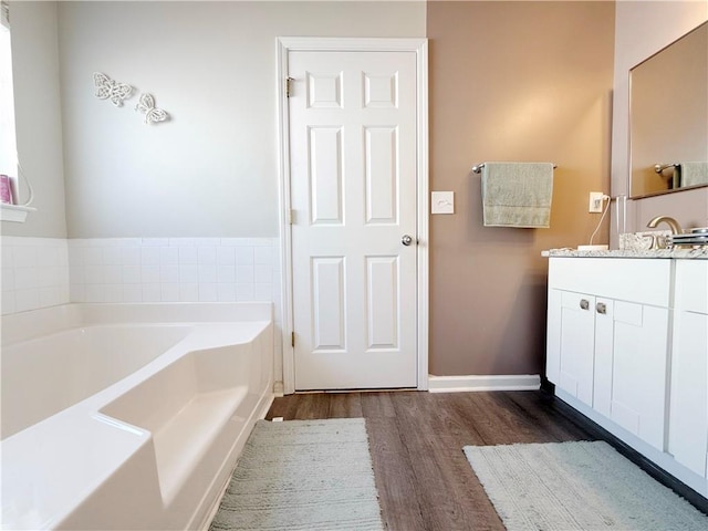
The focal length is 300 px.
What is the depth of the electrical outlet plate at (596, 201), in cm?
182.7
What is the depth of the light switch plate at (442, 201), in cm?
180.2
